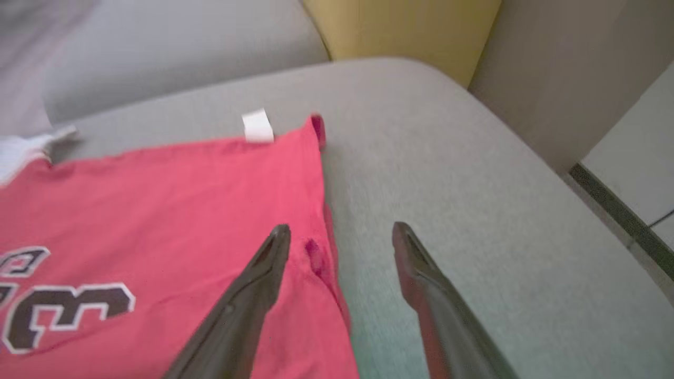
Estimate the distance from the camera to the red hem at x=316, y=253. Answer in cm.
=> 16.8 cm
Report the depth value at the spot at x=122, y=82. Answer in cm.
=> 44.9 cm
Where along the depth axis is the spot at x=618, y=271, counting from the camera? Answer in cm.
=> 18.3 cm
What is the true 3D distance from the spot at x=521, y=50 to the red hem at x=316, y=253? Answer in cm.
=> 57.2 cm
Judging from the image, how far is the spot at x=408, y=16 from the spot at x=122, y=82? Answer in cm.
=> 51.4 cm
